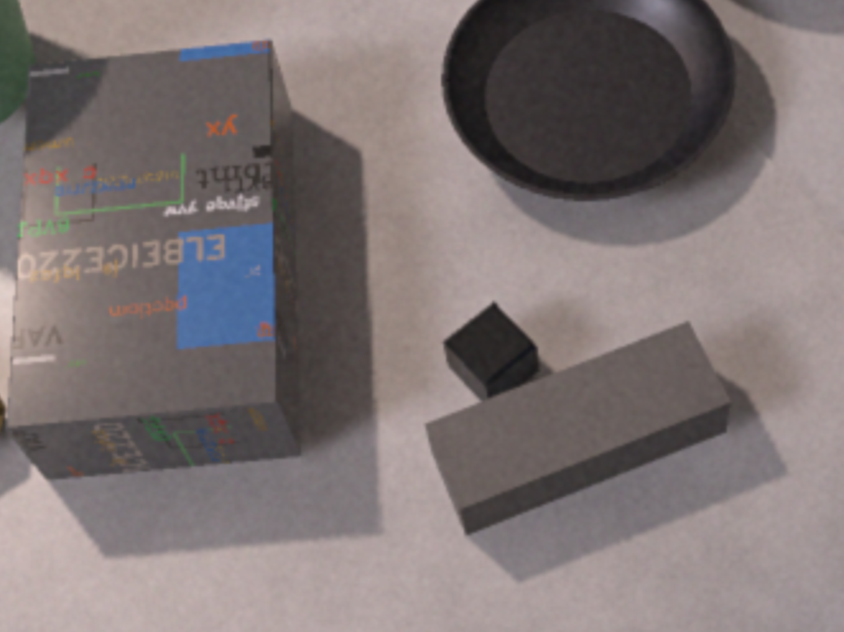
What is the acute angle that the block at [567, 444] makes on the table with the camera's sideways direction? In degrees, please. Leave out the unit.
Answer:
21
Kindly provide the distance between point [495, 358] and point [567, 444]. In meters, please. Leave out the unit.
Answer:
0.04
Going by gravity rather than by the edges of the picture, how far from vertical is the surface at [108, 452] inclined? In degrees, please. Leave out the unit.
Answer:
0
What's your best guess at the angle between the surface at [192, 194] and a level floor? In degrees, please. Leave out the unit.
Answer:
0
